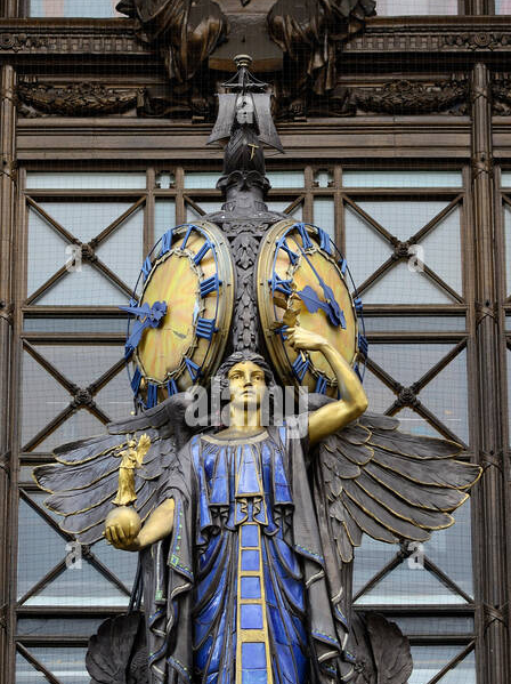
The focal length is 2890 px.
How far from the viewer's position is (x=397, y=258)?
27.1 m

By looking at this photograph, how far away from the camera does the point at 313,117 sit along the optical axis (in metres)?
27.6

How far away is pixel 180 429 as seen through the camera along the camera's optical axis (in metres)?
21.4

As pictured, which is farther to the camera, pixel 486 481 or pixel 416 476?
pixel 486 481

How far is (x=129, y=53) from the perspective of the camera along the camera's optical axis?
27.8 m

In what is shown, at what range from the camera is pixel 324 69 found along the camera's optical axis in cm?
2751

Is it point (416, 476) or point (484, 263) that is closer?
point (416, 476)

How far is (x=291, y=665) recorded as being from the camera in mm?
20206

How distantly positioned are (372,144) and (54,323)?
3.48 metres

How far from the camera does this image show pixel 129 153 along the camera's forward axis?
2755 centimetres

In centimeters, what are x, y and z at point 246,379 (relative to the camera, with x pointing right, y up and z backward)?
(-6, -28, -2113)

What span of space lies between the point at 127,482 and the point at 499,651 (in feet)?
19.4

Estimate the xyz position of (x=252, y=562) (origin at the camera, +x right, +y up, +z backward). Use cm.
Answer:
(-2, -155, -2023)

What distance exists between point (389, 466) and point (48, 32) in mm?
7809

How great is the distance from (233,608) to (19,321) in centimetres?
726

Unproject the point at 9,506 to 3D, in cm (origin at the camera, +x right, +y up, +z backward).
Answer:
(-222, -148, -2600)

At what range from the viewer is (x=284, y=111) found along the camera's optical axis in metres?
27.5

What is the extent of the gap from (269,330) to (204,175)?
251 inches

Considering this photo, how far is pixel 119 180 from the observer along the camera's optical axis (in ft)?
90.4

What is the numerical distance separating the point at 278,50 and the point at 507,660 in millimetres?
6315

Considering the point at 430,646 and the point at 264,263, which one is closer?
the point at 264,263
